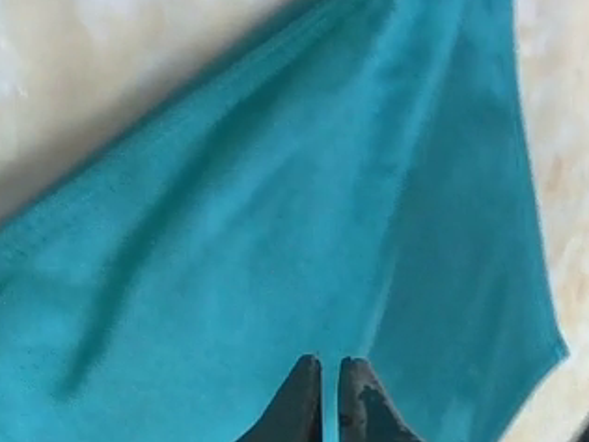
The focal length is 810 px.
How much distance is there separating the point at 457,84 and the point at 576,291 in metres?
0.177

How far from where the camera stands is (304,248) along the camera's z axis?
248 millimetres

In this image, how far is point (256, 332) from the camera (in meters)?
0.239

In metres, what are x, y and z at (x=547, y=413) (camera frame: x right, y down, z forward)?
(0.136, 0.103, 0.421)

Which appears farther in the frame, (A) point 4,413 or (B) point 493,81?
(B) point 493,81

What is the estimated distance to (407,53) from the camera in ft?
0.849

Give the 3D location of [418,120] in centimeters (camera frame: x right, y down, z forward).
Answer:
(4.2, -3.3, 27.0)

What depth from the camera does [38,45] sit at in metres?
0.175

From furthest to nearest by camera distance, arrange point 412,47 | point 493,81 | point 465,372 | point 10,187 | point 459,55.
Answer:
point 465,372, point 493,81, point 459,55, point 412,47, point 10,187

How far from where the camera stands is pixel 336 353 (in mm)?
269

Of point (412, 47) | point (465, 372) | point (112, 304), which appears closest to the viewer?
point (112, 304)

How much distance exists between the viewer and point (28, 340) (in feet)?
0.604

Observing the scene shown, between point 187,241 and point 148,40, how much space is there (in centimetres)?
5.1

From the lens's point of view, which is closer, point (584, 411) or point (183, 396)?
point (183, 396)

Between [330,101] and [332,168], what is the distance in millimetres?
21

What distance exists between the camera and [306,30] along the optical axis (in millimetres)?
224

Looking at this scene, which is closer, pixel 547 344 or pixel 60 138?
pixel 60 138

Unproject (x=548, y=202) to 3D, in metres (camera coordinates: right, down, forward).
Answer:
(0.117, -0.009, 0.367)

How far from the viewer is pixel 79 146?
0.187 metres

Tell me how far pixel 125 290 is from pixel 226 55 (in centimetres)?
6.5

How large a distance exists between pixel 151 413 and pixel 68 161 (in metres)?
0.073

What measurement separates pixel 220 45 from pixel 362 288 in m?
0.101

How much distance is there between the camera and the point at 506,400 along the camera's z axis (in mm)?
370
